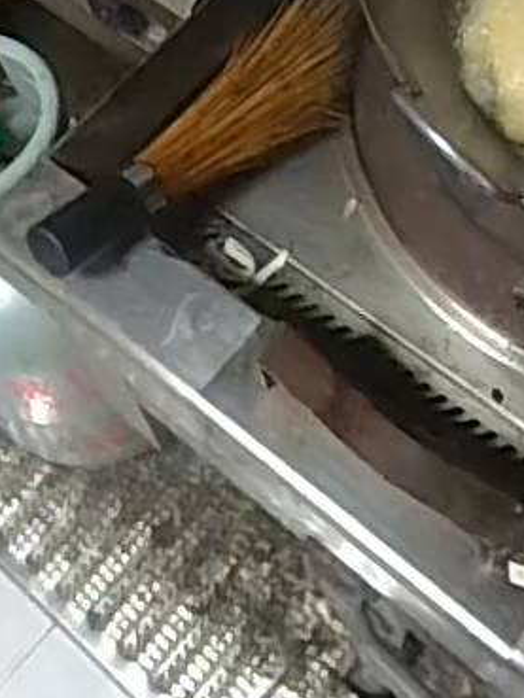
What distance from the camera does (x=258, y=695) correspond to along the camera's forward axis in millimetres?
1422

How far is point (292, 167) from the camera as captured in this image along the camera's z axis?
847 mm

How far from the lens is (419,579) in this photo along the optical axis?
680mm

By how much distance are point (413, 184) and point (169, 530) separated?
0.844m

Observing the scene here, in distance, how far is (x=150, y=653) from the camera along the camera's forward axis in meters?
1.460

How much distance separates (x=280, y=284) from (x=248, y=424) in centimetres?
14.3

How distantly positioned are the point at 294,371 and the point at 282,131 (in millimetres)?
215

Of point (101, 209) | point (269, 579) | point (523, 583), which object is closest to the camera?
point (523, 583)

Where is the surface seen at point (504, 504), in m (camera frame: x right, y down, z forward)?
(0.137, 0.086, 0.646)

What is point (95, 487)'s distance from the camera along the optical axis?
1539 millimetres

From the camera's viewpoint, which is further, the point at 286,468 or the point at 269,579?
the point at 269,579

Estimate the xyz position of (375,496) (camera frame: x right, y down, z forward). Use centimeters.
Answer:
(6.9, 8.7, 68.8)

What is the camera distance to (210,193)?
2.774ft

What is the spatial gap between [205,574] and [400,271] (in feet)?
2.556

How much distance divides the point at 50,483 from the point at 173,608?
240mm

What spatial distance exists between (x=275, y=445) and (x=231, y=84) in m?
0.271

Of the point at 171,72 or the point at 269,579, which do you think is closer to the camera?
the point at 171,72

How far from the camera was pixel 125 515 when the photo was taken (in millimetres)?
1519

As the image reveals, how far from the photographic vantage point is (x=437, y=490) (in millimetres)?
666

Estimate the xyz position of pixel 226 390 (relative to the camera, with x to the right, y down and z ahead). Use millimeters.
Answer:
(-24, 25, 725)

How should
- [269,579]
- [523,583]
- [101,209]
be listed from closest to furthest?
[523,583], [101,209], [269,579]

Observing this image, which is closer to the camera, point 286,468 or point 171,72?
point 286,468

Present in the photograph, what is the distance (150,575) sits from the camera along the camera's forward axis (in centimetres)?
149.2
